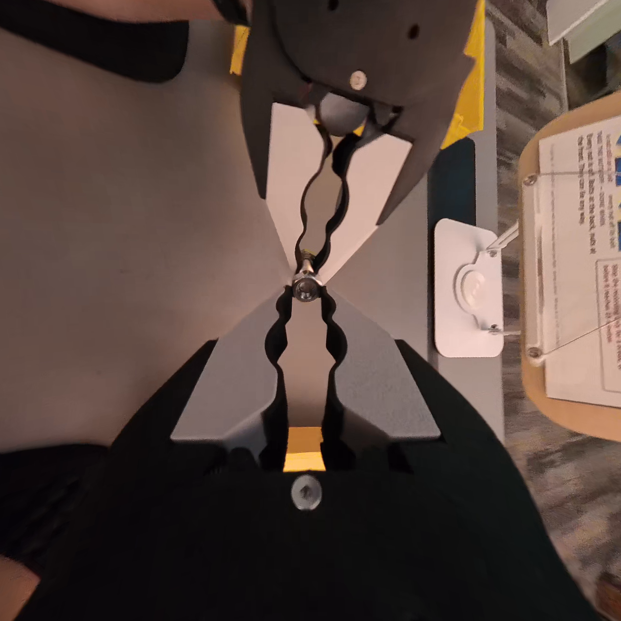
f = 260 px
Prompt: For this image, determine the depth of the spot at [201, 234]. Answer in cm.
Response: 28 cm

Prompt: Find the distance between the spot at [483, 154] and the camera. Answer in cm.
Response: 49 cm

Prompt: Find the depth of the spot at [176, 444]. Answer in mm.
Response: 62 mm

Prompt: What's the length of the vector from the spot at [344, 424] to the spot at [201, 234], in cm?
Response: 27 cm

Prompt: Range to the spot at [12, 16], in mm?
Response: 219 mm

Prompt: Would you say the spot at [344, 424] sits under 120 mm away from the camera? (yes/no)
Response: yes

